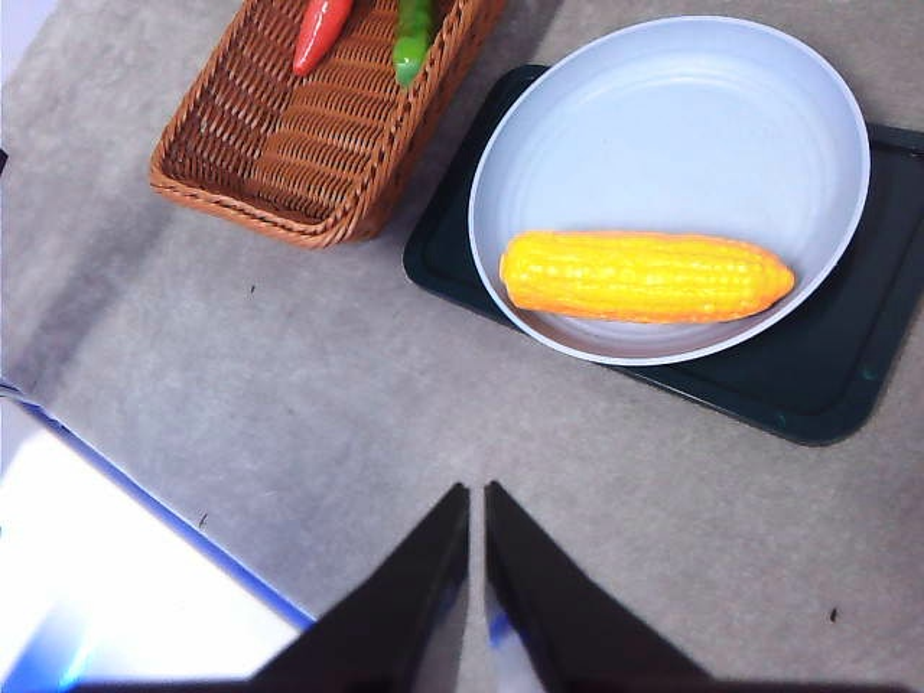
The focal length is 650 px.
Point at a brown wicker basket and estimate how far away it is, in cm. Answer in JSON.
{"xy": [303, 159], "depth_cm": 46.9}
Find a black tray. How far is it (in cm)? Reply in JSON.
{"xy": [803, 381], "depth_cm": 29.8}
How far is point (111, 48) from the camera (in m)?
0.64
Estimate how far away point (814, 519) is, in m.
0.28
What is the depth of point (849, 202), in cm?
29.5
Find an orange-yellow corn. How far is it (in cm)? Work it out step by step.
Location: (604, 275)
Endpoints: (500, 269), (792, 284)
Size in the image = sqrt((792 - 500)^2 + (284 - 269)^2) = 292 px
True size ≈ 13.3 cm
Depth = focal length * true size / size in the image = 650 * 13.3 / 292 = 29.6 cm
